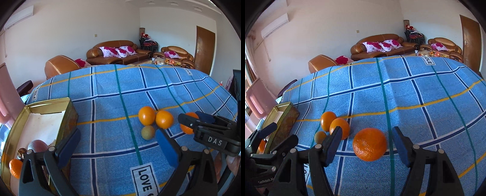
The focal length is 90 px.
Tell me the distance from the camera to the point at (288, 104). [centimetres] 23.6 centimetres
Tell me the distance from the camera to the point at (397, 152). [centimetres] 11.8 centimetres
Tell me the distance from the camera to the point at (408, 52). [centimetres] 220.5 centimetres
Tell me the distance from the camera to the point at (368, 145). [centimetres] 10.3 centimetres
